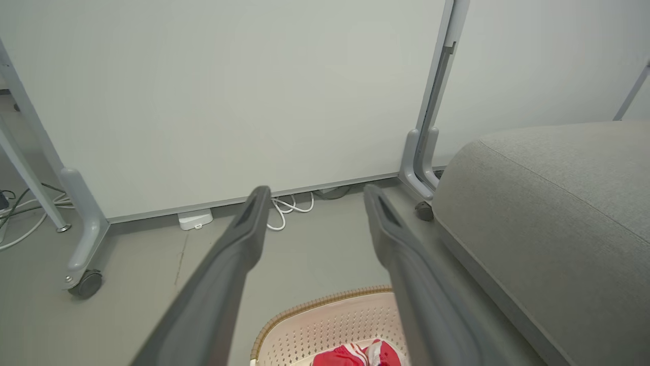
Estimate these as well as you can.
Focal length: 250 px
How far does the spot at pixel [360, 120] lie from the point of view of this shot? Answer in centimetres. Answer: Approximately 73.3cm.
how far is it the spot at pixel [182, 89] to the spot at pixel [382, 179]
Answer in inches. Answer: That's roughly 28.8in.
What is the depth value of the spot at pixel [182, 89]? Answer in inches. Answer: Maybe 21.6in.
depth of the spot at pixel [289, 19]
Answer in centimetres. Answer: About 54.0cm from the camera.
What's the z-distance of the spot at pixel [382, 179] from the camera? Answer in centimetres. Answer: Depth: 98.6cm.
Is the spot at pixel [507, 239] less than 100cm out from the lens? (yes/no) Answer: yes
